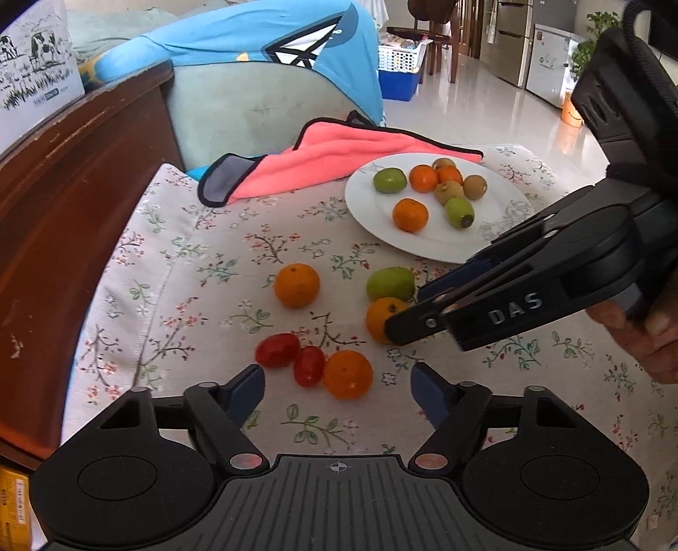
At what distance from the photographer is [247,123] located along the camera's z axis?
0.404 m

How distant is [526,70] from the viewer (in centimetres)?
201.7

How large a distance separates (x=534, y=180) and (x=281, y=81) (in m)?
0.379

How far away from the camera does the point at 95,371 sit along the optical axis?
0.173 meters

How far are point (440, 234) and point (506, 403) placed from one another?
0.720 feet

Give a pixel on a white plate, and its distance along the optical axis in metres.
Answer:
(500,204), 0.309 metres

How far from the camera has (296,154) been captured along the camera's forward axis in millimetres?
334

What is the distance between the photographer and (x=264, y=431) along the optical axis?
0.177 meters

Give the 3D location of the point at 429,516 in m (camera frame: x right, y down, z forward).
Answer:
(0.016, 0.039, 0.044)

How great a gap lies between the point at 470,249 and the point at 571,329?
0.373 ft

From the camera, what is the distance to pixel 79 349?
0.180 m

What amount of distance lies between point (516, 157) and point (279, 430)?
49.2 cm

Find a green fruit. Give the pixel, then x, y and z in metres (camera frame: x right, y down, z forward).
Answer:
(390,283), at (0.035, -0.007, 0.220)

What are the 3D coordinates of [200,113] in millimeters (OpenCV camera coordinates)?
(-206, -265, 380)

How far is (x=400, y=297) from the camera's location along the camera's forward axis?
0.722 feet

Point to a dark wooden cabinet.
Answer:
(64, 191)

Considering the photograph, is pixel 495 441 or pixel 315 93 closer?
pixel 495 441

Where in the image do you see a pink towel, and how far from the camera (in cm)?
(339, 157), 35.6 cm

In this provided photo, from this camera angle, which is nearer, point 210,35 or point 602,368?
point 602,368

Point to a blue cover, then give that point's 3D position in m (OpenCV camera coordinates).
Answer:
[219,35], at (-0.160, -0.342, 0.293)

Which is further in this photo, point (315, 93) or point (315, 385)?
point (315, 93)

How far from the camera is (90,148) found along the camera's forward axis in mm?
200
